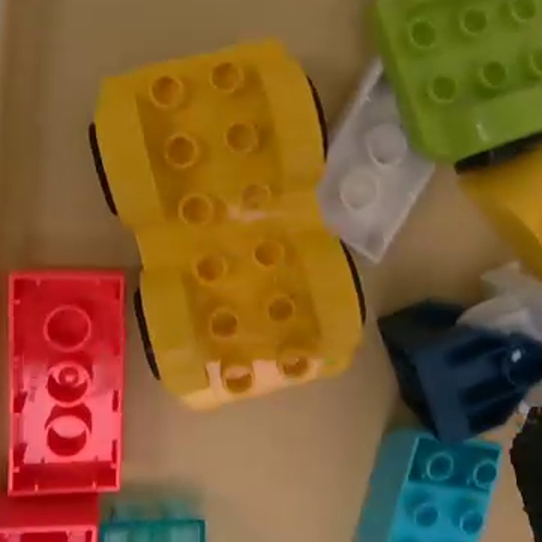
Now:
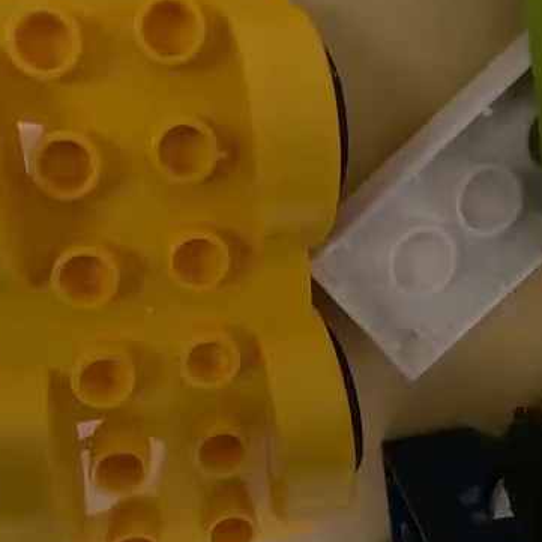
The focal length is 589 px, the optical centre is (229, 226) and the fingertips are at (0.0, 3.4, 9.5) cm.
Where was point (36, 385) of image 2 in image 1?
[175, 274]
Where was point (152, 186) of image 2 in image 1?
[225, 158]
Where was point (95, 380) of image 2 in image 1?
[206, 269]
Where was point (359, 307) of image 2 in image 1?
[335, 222]
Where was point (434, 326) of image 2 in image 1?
[379, 227]
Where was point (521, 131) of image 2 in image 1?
[393, 104]
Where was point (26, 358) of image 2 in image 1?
[167, 260]
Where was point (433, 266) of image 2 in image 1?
[366, 190]
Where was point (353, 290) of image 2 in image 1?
[325, 212]
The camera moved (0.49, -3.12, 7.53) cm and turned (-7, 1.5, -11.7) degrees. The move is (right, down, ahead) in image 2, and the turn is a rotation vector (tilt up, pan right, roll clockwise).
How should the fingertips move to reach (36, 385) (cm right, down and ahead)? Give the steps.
Match in image 1: (175, 274)
Lens distortion: small
Without the rotation = (175, 274) rotated by (7, -1.5, 11.7) degrees = (158, 189)
Disparity in y = 189 - 385 = -196 px
Pixels from centre = 189 - 226 = -37 px
Depth = (focal length * move down - pixels from centre * move ahead) / disparity = (589 * (-3.12) - (-37) * 7.53) / (-196) = (-1837.68 - (-278.61)) / (-196) = -1559.07 / (-196) = 8.0 cm
Right of the camera = (x - centre x) * depth / focal length = (36 - 229) * 8.0 / 589 = -2.6 cm
Down from the camera = (y - centre y) * depth / focal length = (385 - 226) * 8.0 / 589 = 2.2 cm
Offset = (right, down, depth) - fingertips = (-2.6, 2.2, 8.0) - (0.0, 3.4, 9.5) = (-2.6, -1.2, -1.5) cm
If I closed now, would that point be between the fingertips? no
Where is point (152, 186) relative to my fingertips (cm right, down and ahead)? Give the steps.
Match in image 1: (225, 158)
Lens distortion: small
Without the rotation = (225, 158) rotated by (7, -1.5, 11.7) degrees = (231, 83)
Disparity in y = 83 - 186 = -103 px
Pixels from centre = 83 - 226 = -143 px
Depth = (focal length * move down - pixels from centre * move ahead) / disparity = (589 * (-3.12) - (-143) * 7.53) / (-103) = (-1837.68 - (-1076.79)) / (-103) = -760.89 / (-103) = 7.4 cm
Right of the camera = (x - centre x) * depth / focal length = (152 - 229) * 7.4 / 589 = -1.0 cm
Down from the camera = (y - centre y) * depth / focal length = (186 - 226) * 7.4 / 589 = -0.5 cm
Offset = (right, down, depth) - fingertips = (-1.0, -0.5, 7.4) - (0.0, 3.4, 9.5) = (-1.0, -3.9, -2.1) cm
If I closed now, would that point be between the fingertips? no
